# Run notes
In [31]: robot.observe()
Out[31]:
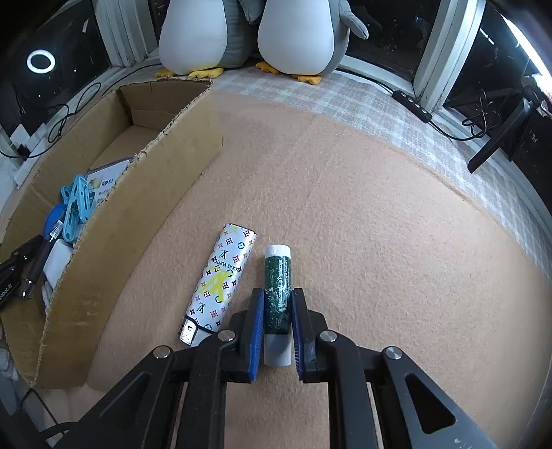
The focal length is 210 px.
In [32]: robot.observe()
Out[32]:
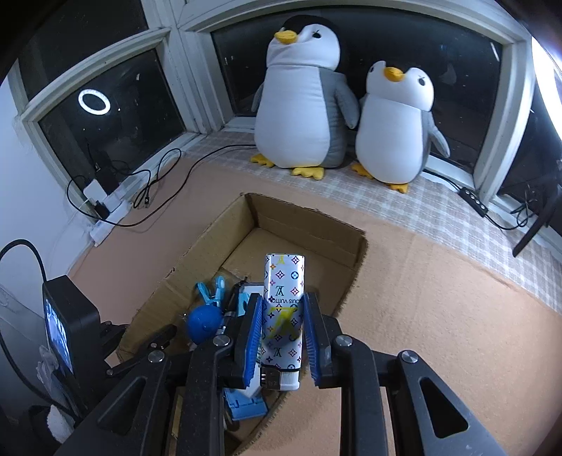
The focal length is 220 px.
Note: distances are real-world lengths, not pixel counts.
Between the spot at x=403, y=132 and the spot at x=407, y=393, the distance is 31.2 cm.
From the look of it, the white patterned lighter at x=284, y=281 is 11.8 cm from the camera.
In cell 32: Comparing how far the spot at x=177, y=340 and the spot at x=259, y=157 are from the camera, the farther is the spot at x=259, y=157.
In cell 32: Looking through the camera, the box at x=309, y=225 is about 24.7 cm away.
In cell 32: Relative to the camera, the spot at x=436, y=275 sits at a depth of 22.7 cm.
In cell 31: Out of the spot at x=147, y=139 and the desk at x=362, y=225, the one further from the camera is the spot at x=147, y=139.
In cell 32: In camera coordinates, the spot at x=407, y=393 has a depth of 4.7 cm.
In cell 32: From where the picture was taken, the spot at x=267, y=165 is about 40.5 cm away.
